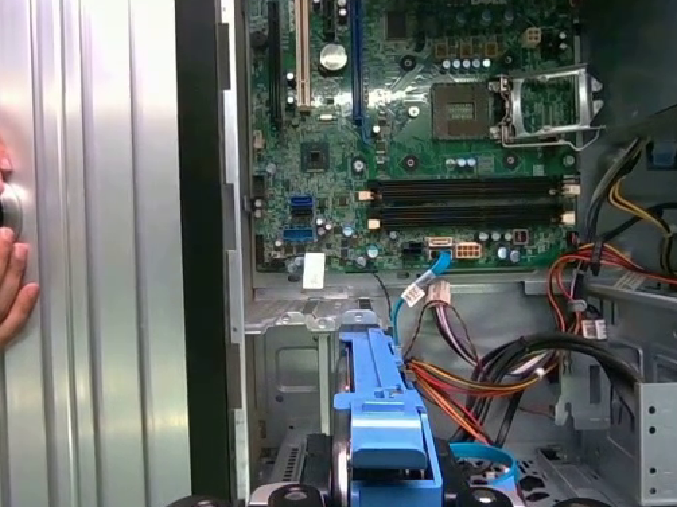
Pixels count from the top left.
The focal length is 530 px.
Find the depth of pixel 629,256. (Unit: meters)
0.401m from the camera.
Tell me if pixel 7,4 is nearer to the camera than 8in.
No.
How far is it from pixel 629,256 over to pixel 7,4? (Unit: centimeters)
roughly 52.2cm
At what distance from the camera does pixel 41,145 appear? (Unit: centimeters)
Pixel 41,145 sits about 42.0cm away.
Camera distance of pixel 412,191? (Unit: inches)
It's about 15.4in away.
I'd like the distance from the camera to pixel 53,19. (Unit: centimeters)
Around 41.6cm.
